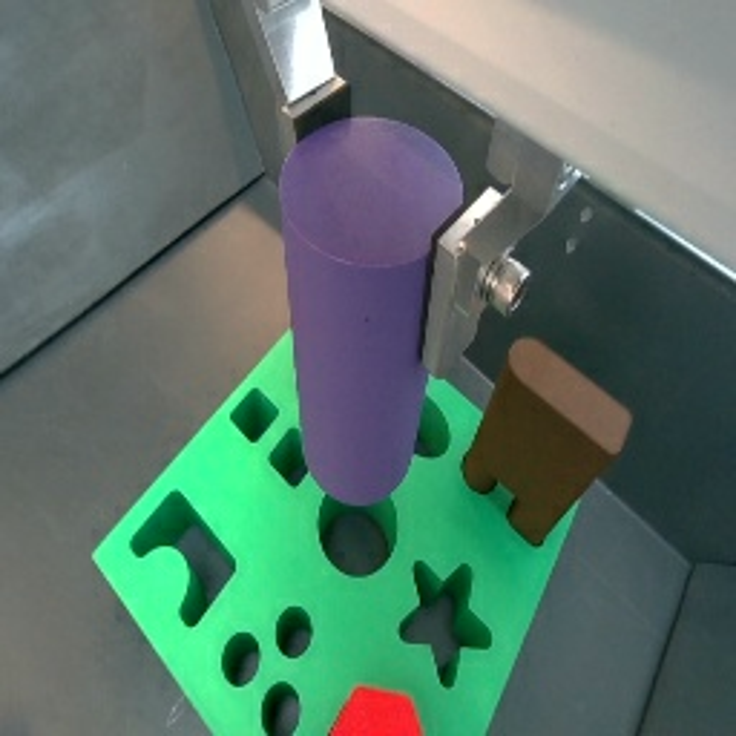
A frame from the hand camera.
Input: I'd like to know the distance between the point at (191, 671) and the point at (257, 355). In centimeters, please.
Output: 20.9
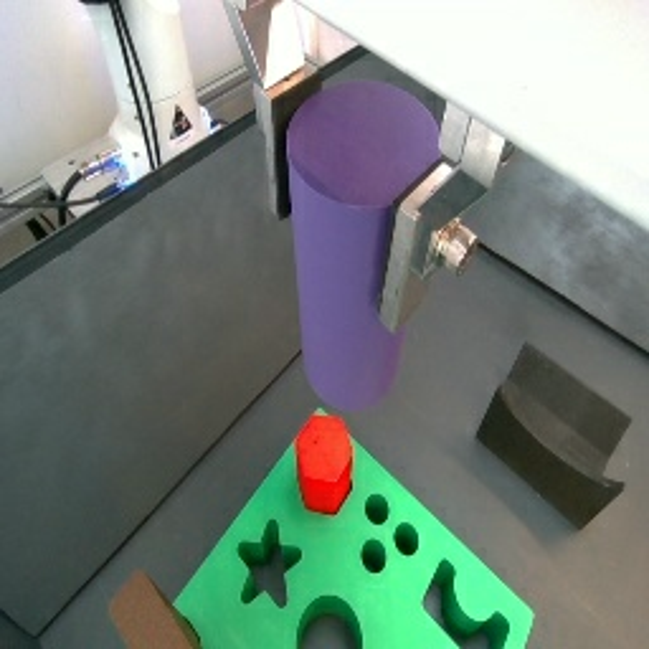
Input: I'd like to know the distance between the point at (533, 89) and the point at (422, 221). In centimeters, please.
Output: 5.0
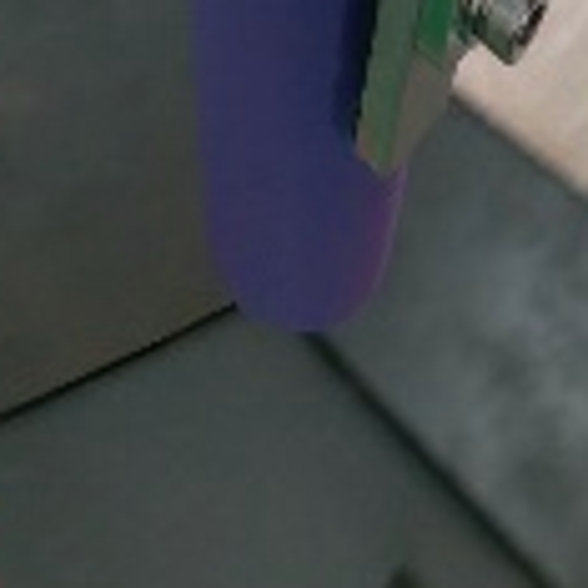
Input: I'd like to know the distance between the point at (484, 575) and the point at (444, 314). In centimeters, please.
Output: 15.0
